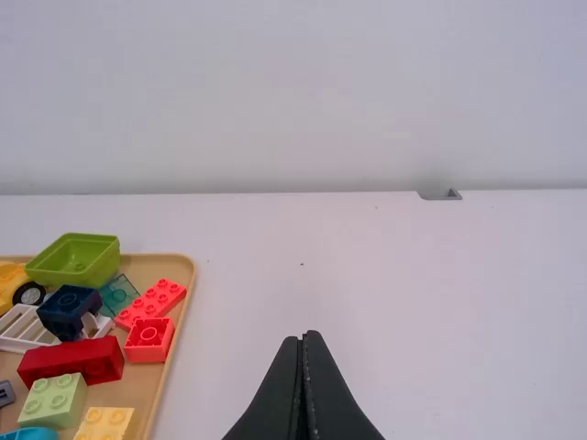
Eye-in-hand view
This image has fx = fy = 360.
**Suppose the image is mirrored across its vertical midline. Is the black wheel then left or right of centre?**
right

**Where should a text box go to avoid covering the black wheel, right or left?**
right

